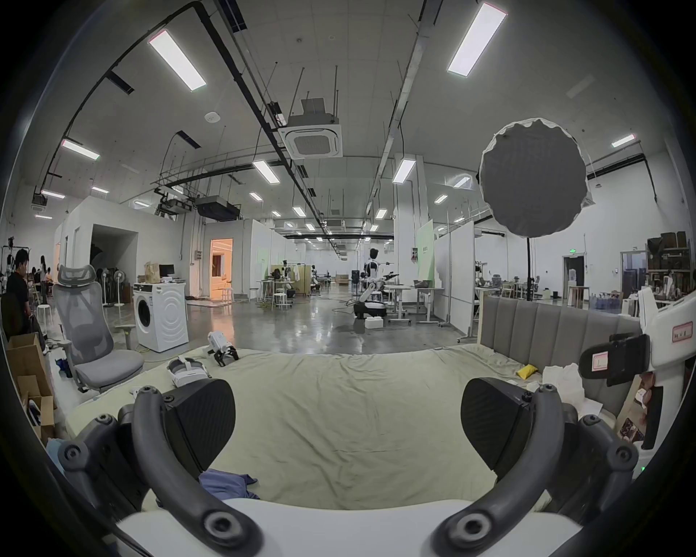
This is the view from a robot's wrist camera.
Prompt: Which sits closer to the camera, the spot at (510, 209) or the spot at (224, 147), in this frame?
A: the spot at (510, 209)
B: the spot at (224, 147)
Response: A

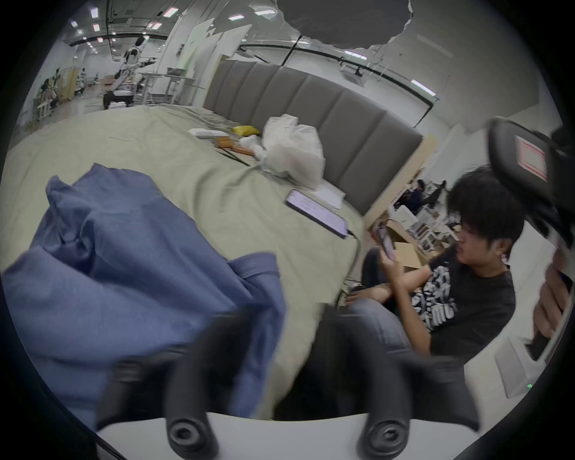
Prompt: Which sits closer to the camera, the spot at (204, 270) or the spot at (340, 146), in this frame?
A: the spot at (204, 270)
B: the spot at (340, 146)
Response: A

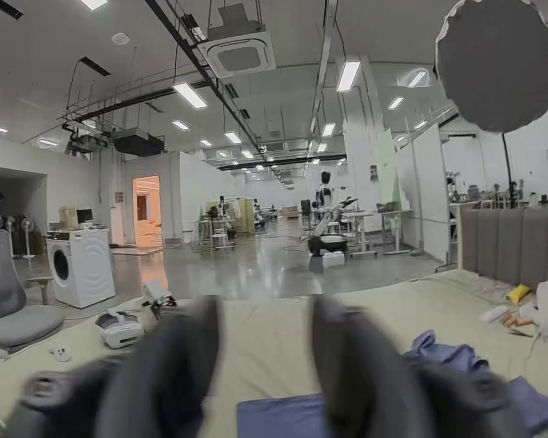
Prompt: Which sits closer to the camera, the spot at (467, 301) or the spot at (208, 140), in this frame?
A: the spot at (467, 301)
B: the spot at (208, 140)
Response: A

